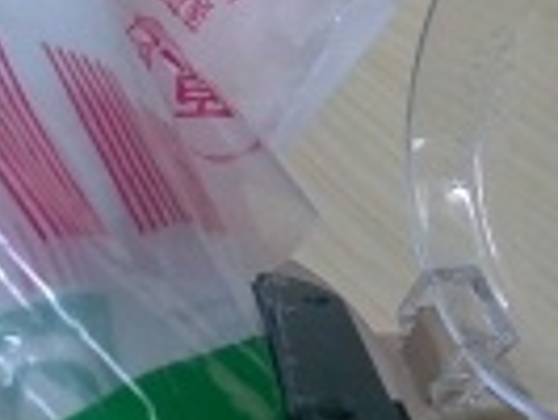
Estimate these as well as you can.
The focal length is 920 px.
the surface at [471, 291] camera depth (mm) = 154
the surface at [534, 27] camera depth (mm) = 154
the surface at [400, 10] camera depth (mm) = 394
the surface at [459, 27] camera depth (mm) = 152
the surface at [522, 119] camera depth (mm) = 161
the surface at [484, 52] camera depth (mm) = 154
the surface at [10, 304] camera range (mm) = 68
